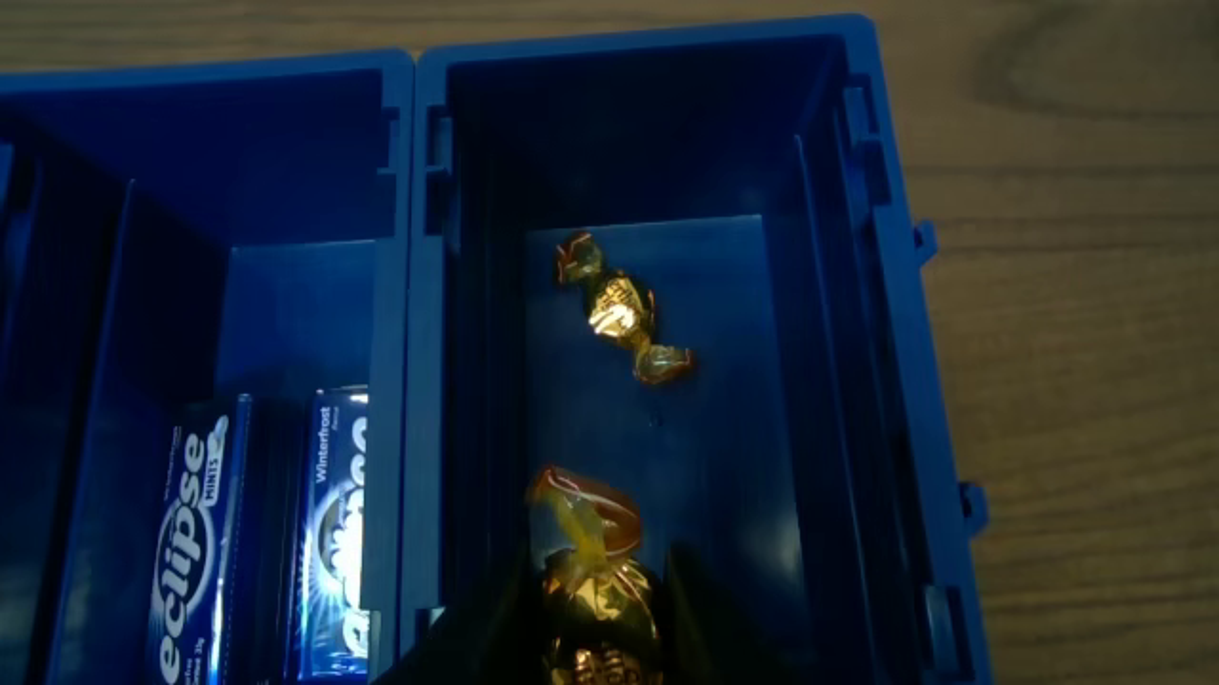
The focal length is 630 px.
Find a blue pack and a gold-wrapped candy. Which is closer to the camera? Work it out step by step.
Blue pack: at (332, 619), depth ≈ 15.8 cm
Gold-wrapped candy: at (619, 303), depth ≈ 18.8 cm
Depths: 15.8 < 18.8
Closer to the camera: blue pack
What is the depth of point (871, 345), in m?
0.124
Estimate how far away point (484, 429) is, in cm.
14.4
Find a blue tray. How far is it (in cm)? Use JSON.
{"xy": [286, 219], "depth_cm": 19.4}
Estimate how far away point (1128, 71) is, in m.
0.225
